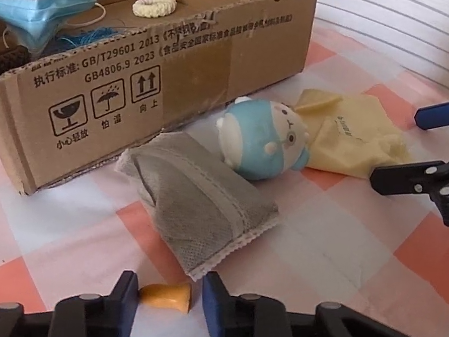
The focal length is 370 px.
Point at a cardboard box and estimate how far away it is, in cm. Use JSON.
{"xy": [57, 115], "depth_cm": 18.1}
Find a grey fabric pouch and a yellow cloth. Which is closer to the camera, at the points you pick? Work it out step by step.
Grey fabric pouch: pixel (206, 211), depth: about 17.1 cm
Yellow cloth: pixel (353, 137), depth: about 23.5 cm
Compare the depths: 17.1 < 23.5
Closer to the camera: grey fabric pouch
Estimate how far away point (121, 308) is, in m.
0.11
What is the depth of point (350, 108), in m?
0.27
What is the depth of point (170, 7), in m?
0.35
